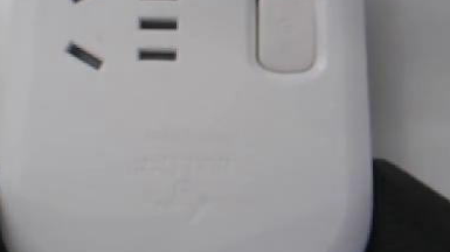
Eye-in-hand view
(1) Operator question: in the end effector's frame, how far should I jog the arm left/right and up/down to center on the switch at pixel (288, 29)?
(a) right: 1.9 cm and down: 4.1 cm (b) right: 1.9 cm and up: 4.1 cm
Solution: (b) right: 1.9 cm and up: 4.1 cm
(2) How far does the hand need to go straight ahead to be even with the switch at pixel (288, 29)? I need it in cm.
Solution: 0.5 cm
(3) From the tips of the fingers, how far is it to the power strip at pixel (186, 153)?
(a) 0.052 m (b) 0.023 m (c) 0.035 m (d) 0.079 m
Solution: (b) 0.023 m
